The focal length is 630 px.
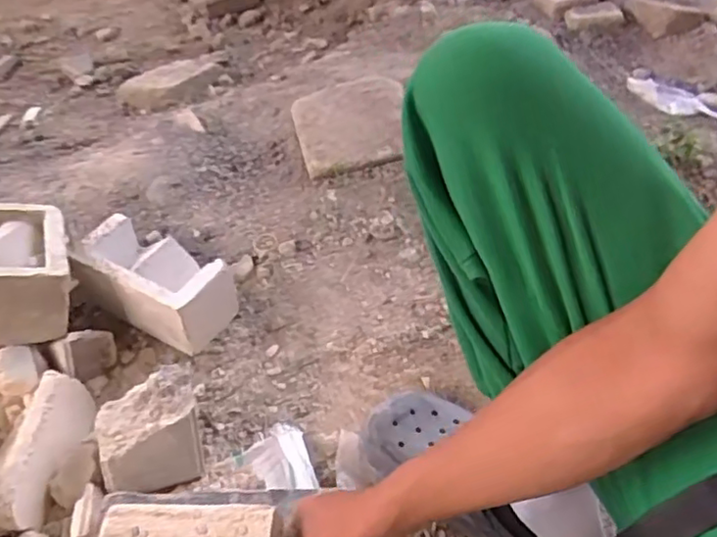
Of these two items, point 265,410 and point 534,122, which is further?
point 265,410

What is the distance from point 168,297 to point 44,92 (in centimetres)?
119.2

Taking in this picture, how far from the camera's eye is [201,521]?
1.662ft

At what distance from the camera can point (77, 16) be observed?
193.3 centimetres

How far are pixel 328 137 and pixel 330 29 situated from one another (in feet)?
2.595

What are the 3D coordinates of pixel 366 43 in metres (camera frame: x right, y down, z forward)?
(0.018, -0.492, 1.372)

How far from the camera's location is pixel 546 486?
1.348 ft

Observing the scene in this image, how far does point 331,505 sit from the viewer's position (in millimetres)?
501

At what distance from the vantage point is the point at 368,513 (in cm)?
46.8

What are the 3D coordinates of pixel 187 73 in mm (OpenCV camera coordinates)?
(-414, -471, 1518)

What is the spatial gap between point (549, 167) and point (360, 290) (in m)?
0.503

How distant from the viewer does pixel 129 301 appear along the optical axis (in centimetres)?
81.9

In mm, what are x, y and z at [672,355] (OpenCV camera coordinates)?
(173, 48, 346)

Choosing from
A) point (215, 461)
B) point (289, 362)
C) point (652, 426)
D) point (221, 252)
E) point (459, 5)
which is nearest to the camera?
point (652, 426)

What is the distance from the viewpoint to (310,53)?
161.1 centimetres

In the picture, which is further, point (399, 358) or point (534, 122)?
point (399, 358)

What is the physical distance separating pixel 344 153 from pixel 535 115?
2.010 feet

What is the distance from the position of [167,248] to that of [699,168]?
802 millimetres

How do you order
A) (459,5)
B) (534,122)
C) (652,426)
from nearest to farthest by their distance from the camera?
(652,426) → (534,122) → (459,5)

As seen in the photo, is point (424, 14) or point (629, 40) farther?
point (424, 14)

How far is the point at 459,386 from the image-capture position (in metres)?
0.767

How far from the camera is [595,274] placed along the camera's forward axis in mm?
409

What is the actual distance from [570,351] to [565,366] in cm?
1.1
